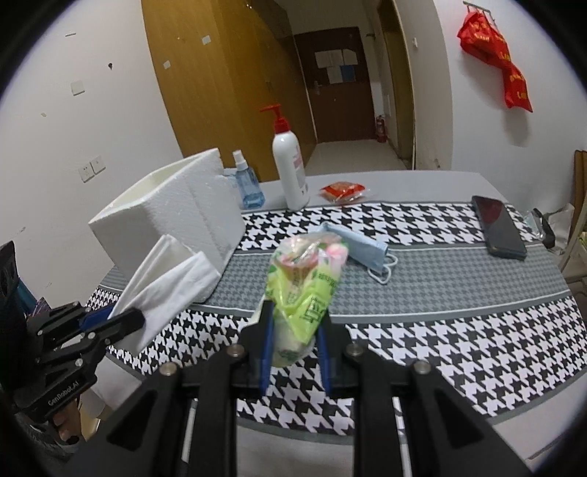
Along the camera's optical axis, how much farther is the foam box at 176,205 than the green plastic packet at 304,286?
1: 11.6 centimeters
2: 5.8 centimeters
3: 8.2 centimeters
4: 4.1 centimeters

1

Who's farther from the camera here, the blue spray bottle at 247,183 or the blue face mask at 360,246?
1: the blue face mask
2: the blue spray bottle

2

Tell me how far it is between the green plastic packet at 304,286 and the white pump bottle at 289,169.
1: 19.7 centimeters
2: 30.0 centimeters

2

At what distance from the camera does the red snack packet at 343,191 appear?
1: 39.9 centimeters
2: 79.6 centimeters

1

